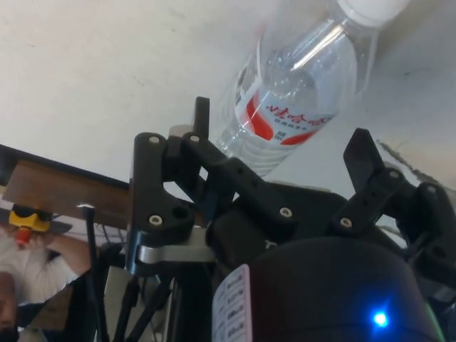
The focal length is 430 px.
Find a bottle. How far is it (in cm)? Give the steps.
Location: (299, 92)
Edge pixels: (255, 48), (355, 98)
Size in the image = √((355 − 255)² + (98 − 48)²) = 112 px
True size ≈ 6.4 cm
Depth = focal length × true size / size in the image = 430 × 6.4 / 112 = 24.6 cm
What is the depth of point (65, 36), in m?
0.322
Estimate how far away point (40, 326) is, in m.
3.098
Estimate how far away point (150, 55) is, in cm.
32.8
